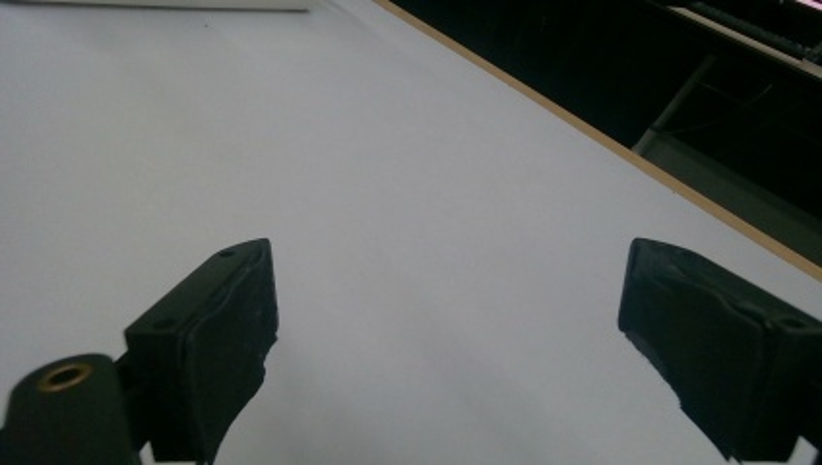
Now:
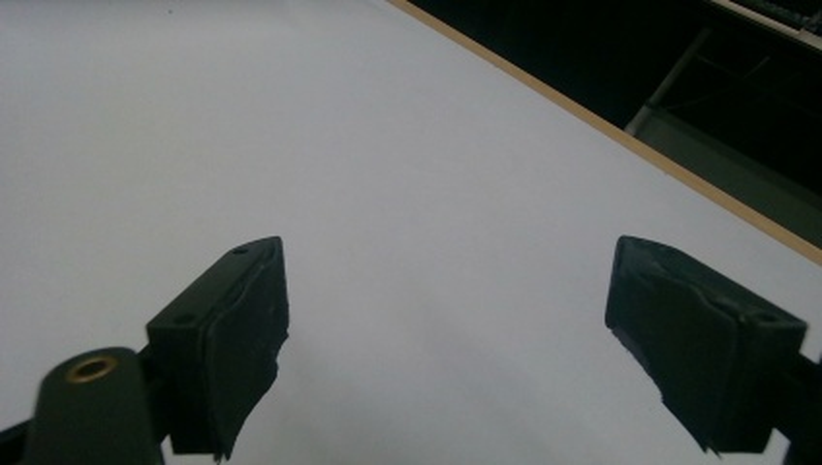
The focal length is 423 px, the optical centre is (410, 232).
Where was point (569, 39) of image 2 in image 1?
[575, 62]
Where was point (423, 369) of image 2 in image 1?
[439, 361]
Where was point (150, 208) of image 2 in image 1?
[183, 201]
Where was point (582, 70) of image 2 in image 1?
[588, 93]
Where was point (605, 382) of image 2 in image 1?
[613, 382]
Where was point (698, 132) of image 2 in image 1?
[702, 156]
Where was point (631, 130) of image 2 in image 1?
[637, 150]
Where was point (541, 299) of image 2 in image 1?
[551, 302]
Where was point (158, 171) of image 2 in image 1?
[190, 167]
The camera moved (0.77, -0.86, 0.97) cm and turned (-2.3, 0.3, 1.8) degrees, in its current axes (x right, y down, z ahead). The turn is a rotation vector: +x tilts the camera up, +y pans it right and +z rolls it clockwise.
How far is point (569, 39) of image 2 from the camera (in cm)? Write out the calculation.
Match in image 1: (575, 62)
Lens distortion: small
With the camera's turn undone = (575, 62) rotated by (2.3, -0.3, -1.8) degrees = (570, 37)
Parallax in y = 37 - 39 = -2 px, too small to triangulate
Depth by eye ≈ 157.5 cm
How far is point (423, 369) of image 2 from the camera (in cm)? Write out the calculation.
Match in image 1: (439, 361)
Lens distortion: small
With the camera's turn undone = (439, 361) rotated by (2.3, -0.3, -1.8) degrees = (440, 342)
Parallax in y = 342 - 369 = -27 px
Pixels from centre = 342 - 232 = 110 px
Depth = (focal length × move down - pixels from centre × move ahead) / parallax = (423 × (-0.86) - 110 × 0.97) / (-27) = (-363.78 - 106.7) / (-27) = -470.48 / (-27) = 17.4 cm
